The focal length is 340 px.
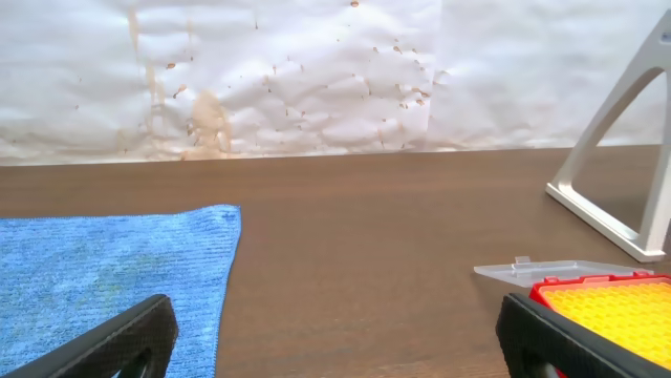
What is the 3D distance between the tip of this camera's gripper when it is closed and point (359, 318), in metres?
0.23

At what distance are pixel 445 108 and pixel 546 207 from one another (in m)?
0.24

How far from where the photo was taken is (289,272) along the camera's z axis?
14.13 inches

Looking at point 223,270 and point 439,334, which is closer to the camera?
point 439,334

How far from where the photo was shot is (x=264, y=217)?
447 mm

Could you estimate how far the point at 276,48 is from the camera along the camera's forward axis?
0.55 m

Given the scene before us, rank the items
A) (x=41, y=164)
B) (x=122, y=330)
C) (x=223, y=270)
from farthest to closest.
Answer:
(x=41, y=164)
(x=223, y=270)
(x=122, y=330)

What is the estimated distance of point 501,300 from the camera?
0.33 m

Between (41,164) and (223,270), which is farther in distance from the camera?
(41,164)

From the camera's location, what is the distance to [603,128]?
16.88 inches

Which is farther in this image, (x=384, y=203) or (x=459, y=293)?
(x=384, y=203)

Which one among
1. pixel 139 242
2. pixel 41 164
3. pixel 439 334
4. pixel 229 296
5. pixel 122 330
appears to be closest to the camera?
pixel 122 330

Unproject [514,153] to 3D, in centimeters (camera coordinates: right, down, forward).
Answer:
(35.7, -6.9, 64.9)

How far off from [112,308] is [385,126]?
0.49m

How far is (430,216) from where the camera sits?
17.97 inches

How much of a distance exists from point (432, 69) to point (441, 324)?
441 millimetres

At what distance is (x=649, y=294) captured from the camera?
10.34 inches

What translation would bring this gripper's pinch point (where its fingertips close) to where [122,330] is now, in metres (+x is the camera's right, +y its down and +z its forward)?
(-0.048, -0.003, -0.019)

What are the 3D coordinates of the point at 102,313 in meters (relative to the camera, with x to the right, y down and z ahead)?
(-0.203, 0.111, 0.303)

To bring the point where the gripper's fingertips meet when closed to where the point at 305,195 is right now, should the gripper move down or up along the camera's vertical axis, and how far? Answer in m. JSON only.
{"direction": "up", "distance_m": 0.027}

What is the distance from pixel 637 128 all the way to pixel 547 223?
45.1 cm

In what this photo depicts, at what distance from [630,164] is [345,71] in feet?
1.80

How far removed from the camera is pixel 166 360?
97 millimetres

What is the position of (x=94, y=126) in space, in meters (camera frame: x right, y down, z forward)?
(-0.390, -0.106, 0.565)

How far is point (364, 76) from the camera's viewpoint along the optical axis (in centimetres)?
57.8

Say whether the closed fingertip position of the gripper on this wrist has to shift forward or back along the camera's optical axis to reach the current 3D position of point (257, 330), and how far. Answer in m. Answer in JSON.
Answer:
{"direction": "forward", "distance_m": 0.199}
